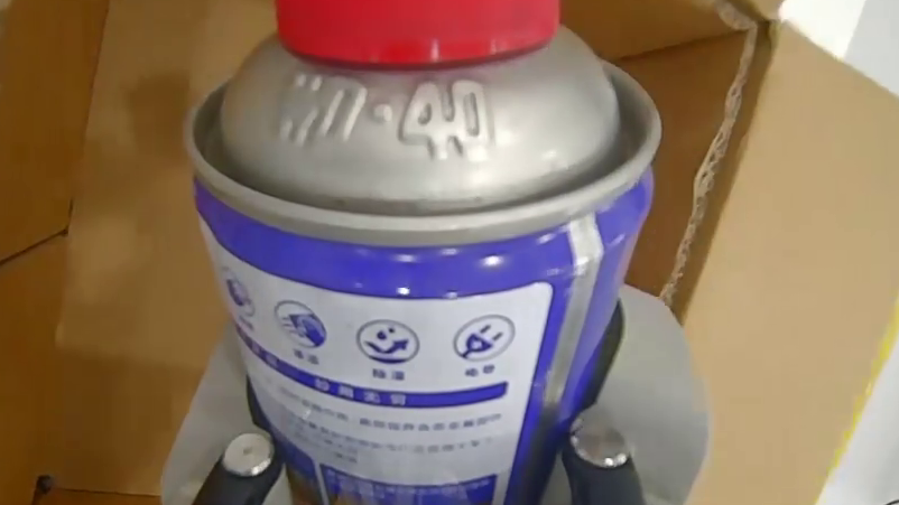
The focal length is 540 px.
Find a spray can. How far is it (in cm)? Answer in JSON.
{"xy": [425, 175], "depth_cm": 5.6}
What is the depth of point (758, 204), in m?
0.197
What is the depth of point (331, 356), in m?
0.068
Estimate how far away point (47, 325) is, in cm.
24.3
